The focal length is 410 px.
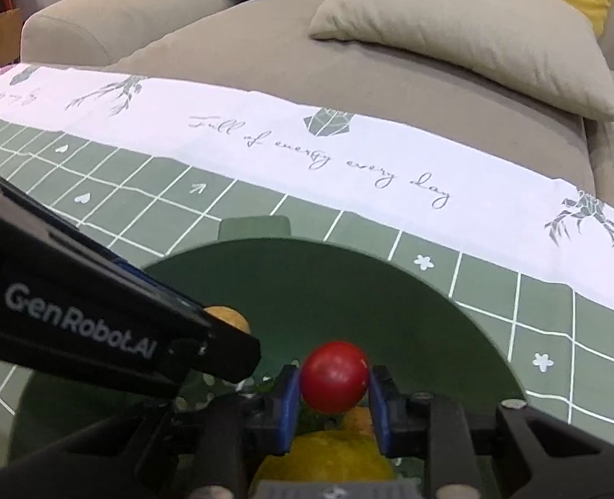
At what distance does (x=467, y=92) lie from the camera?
468 mm

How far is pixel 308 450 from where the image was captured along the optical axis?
0.143 metres

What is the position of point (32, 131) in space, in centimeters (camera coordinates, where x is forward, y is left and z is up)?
(42.2, 33.7, 14.9)

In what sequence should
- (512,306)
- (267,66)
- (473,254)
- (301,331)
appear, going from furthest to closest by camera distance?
(267,66) → (473,254) → (512,306) → (301,331)

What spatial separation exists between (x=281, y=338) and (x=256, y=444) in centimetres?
12.0

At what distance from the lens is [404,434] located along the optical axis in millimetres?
92

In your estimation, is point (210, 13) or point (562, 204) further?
point (210, 13)

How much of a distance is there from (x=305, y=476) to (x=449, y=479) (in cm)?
9.1

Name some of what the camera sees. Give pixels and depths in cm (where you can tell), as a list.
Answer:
- yellow fruit [325,459]: 14.0 cm
- tan fruit [228,318]

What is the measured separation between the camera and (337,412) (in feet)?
0.450

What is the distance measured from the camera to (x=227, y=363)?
120mm

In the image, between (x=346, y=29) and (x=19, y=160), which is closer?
(x=19, y=160)

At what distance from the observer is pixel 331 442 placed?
14.7 cm

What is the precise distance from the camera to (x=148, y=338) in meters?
0.073

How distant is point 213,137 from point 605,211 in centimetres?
39.2

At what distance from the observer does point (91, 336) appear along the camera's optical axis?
0.199ft

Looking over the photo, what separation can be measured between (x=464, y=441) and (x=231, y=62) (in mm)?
550

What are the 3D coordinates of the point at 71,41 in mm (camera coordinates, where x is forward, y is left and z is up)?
(596, 421, 373)
